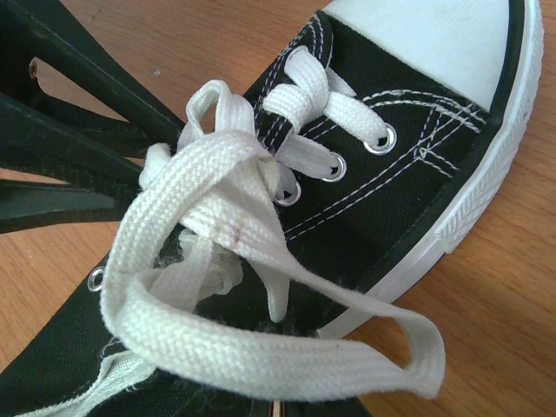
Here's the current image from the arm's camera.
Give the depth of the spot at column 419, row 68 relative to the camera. 3.9 in
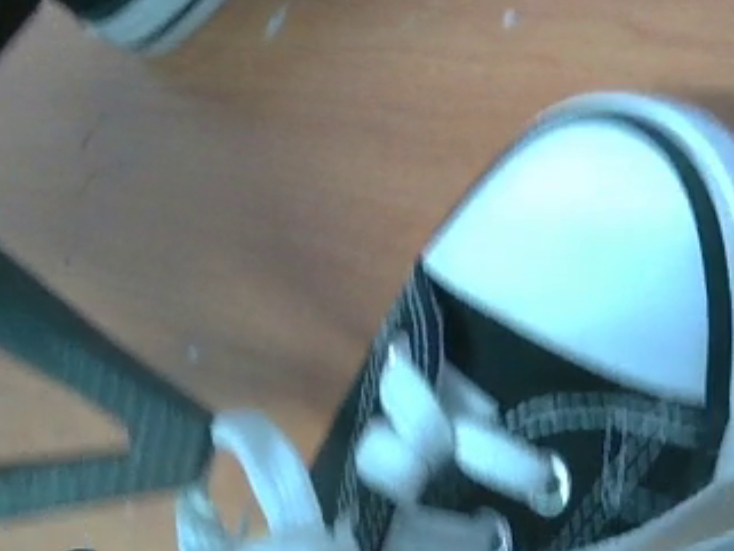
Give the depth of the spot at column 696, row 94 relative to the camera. 8.2 in
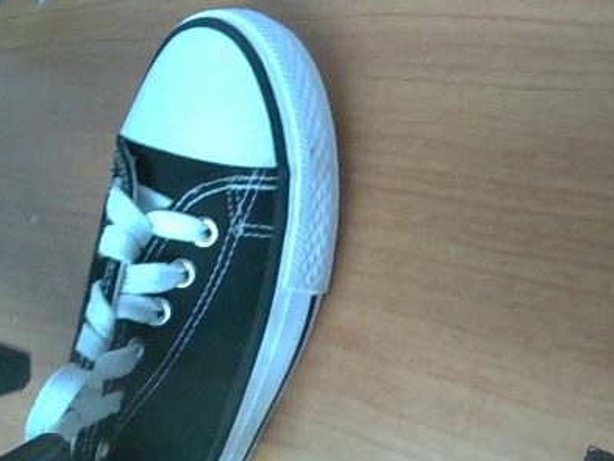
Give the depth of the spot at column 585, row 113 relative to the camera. 6.9 in
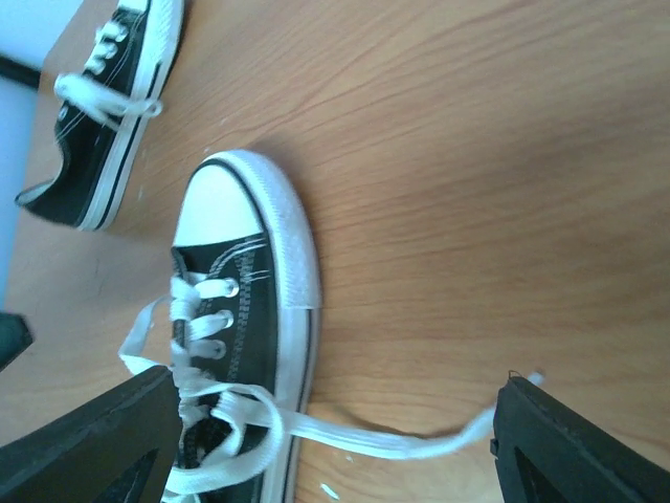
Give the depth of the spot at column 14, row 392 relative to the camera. 19.6 in
